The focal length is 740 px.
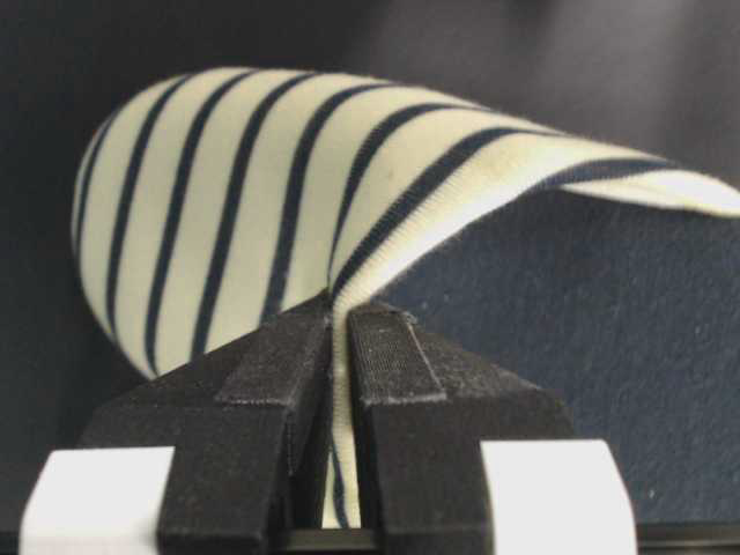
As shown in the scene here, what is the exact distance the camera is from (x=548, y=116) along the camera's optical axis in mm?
220

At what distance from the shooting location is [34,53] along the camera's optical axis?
8.72 inches

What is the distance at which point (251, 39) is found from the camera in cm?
22.0

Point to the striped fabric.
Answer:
(232,208)

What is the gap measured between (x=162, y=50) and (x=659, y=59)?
0.489ft

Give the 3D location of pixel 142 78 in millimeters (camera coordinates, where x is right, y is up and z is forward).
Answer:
(-65, 59, 222)

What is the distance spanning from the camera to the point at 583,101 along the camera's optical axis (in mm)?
221

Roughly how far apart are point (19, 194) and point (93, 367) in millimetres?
58

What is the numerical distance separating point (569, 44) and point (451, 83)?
0.121ft

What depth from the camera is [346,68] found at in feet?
0.723

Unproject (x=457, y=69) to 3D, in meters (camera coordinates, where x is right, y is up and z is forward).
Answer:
(0.030, 0.061, 0.220)

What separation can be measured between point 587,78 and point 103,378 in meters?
0.177

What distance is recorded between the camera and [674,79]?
22.0cm

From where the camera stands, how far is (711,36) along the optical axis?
0.718 feet

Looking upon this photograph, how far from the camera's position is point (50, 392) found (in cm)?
23.4
